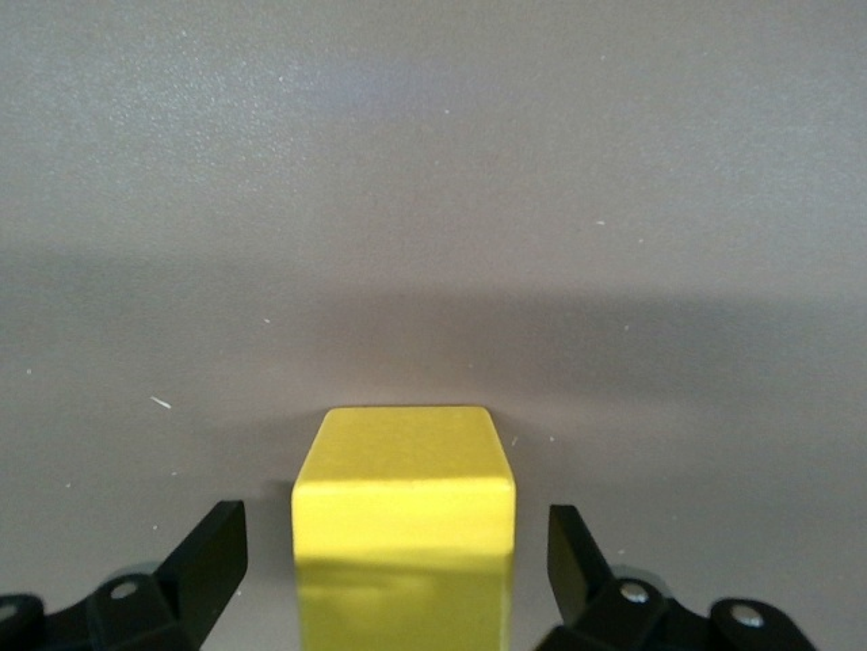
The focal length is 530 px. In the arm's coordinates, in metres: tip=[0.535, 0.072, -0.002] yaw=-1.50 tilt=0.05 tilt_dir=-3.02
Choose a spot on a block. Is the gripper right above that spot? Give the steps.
Block: pixel (404, 522)
Going straight down, the gripper lands at: (402, 518)
Gap right in the picture ≈ 0.004 m
Gap up in the picture ≈ 0.024 m
Picture right, in the arm's axes = (cos(yaw), sin(yaw)) = (cos(-1.50), sin(-1.50)) = (0.071, -0.997)
Picture up, in the arm's axes = (-sin(yaw), cos(yaw)) = (0.997, 0.071)
Move = gap right · picture right + gap up · picture up = 0.004 · (0.071, -0.997) + 0.024 · (0.997, 0.071) = (0.024, -0.002) m
New position = tip + move = (0.535, 0.072) + (0.024, -0.002) = (0.559, 0.070) m
Length of the move = √(0.024² + (-0.002)²) = 0.024 m
Lined up (within 0.02 m)? 0.024 ≥ 0.02, so no
